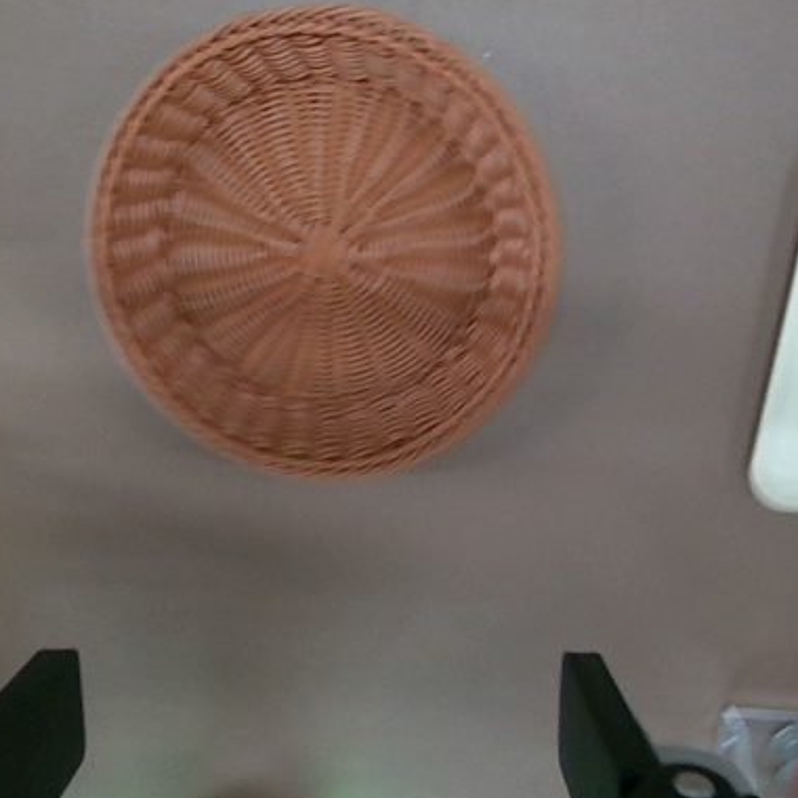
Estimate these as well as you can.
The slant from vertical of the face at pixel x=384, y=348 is 88°.
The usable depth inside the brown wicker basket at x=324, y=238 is 49 millimeters.
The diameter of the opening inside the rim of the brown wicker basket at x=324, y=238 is 274 millimeters.
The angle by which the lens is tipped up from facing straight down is 18°.
